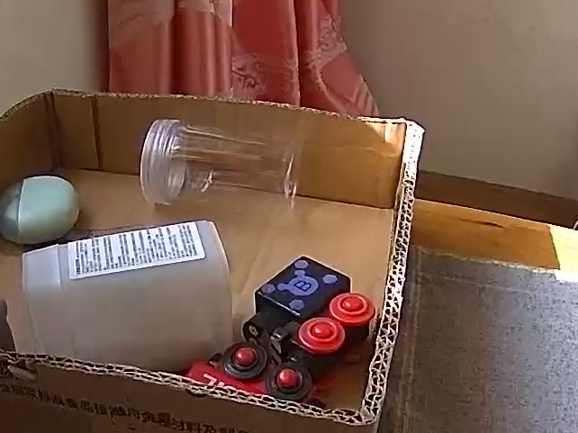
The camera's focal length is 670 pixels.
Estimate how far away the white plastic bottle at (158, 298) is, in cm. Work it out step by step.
Physical size ≈ 8.2 cm
Opposite edges: (29, 318), (229, 288)
Size in the image = √((229 − 29)² + (318 − 288)²) = 202 px
Depth = focal length × physical size / size in the image = 670 × 8.2 / 202 = 27.2 cm
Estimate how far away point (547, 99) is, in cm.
133.8
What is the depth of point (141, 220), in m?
0.41
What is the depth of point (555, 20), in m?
1.22
